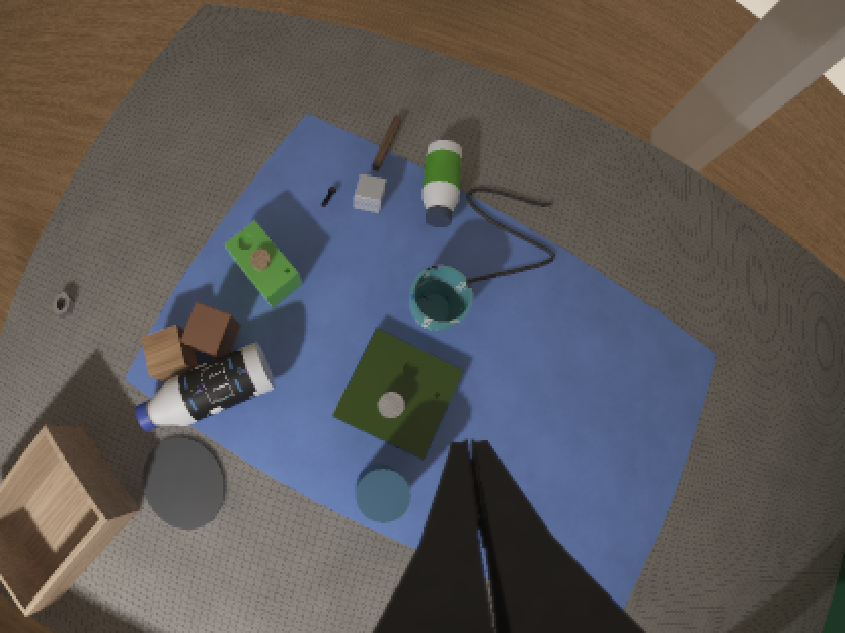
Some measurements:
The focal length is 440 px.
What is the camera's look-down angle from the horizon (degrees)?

73°.

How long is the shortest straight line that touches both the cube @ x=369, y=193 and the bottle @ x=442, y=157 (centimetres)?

4 centimeters.

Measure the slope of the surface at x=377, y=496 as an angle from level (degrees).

0°.

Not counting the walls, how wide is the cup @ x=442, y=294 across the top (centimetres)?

6 centimeters.

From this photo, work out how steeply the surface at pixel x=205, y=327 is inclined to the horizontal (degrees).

0°.

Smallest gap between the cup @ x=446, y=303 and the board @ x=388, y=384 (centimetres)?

2 centimeters.

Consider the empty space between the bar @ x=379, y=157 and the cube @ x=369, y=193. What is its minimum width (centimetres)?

3 centimeters.

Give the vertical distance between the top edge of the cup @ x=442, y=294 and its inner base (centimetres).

5 centimeters.

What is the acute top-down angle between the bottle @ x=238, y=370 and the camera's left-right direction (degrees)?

24°.

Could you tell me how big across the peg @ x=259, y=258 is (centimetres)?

2 centimeters.

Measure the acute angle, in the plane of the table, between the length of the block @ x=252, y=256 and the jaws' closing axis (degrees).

49°.

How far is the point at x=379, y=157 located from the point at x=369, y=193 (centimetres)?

7 centimeters.

